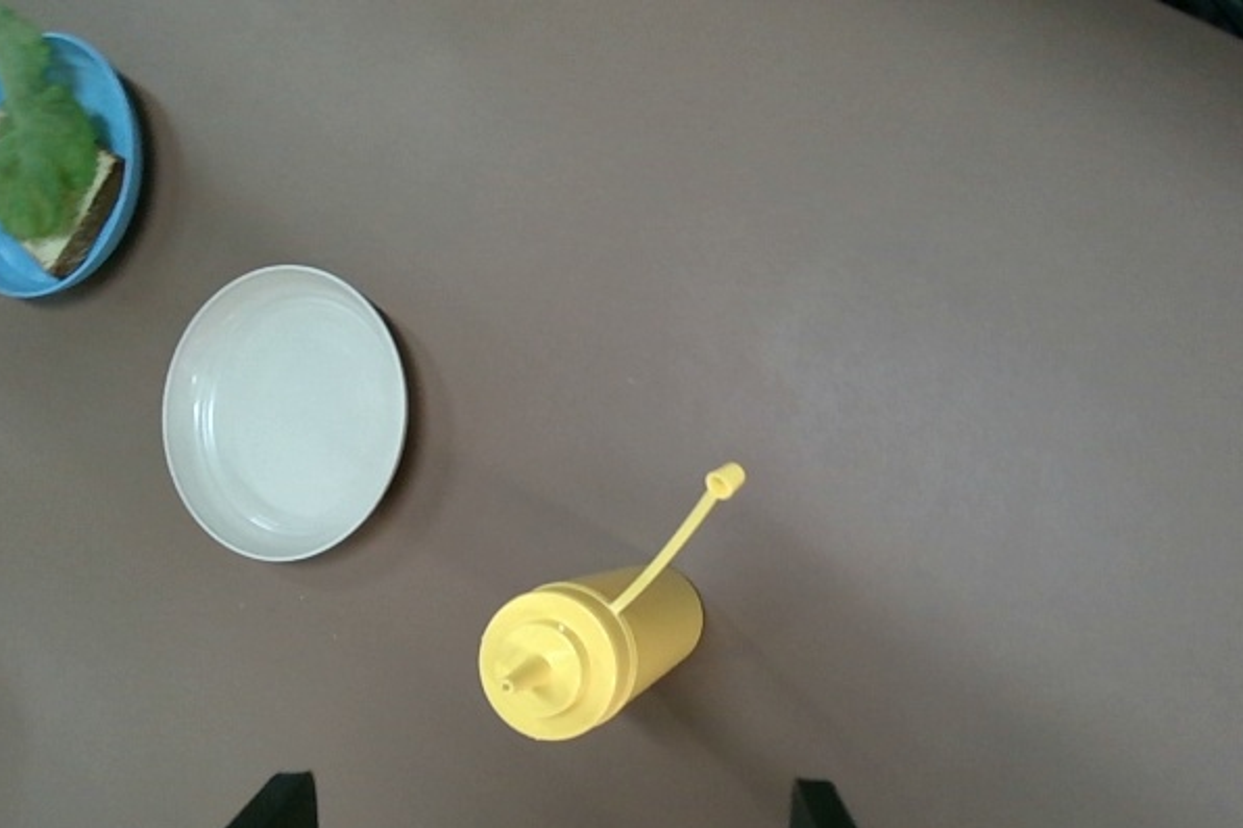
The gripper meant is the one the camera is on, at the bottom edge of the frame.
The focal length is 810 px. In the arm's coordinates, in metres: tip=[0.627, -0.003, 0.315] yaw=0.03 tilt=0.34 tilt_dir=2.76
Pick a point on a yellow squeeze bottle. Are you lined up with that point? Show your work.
Yellow squeeze bottle: pixel (574, 647)
Going straight down, the gripper lands at: (760, 615)
Offset right in the image ≈ -0.050 m
Offset up in the image ≈ 0.006 m, ignoring height (the point only appears below the landing spot because of the viewpoint)
Image right, in the arm's axes = (cos(yaw), sin(yaw)) = (cos(0.03), sin(0.03)) = (1.000, 0.030)
Image up, in the arm's axes = (-sin(yaw), cos(yaw)) = (-0.030, 1.000)
Move = offset right · image right + offset up · image up = -0.050 · (1.000, 0.030) + 0.006 · (-0.030, 1.000) = (-0.050, 0.005) m
Target = tip + move = (0.627, -0.003) + (-0.050, 0.005) = (0.577, 0.002) m
Distance to move = √((-0.050)² + 0.005²) = 0.050 m
Lined up (within 0.02 m)? 0.050 ≥ 0.02, so no
